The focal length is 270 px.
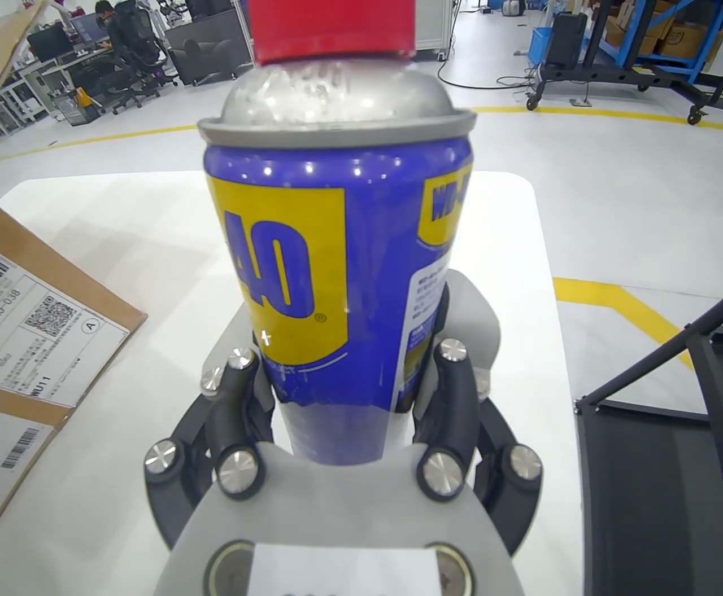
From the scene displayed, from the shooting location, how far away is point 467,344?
89mm

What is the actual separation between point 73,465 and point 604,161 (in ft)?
6.422

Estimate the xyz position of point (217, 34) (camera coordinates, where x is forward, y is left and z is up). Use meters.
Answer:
(2.990, 1.587, 3.061)

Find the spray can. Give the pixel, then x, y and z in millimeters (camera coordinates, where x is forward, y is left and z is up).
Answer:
[332,236], at (54, 4, 11)

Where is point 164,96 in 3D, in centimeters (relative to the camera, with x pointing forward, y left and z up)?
(332.8, 243.7, 253.3)

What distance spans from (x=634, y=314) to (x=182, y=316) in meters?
1.174

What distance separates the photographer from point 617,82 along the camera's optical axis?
1554 millimetres

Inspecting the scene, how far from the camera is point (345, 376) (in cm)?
7.7

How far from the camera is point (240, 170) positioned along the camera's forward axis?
2.00 inches

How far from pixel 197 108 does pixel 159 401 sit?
11.681ft

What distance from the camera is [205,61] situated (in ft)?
10.460

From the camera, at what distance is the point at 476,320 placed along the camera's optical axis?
0.090 m

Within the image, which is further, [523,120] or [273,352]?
[523,120]

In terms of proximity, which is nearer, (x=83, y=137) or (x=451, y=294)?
(x=451, y=294)

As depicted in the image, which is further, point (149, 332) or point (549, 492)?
point (149, 332)

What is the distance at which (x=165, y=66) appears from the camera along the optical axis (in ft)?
12.296

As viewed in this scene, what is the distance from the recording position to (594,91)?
168.9 centimetres

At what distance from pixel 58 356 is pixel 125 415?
2.59 inches
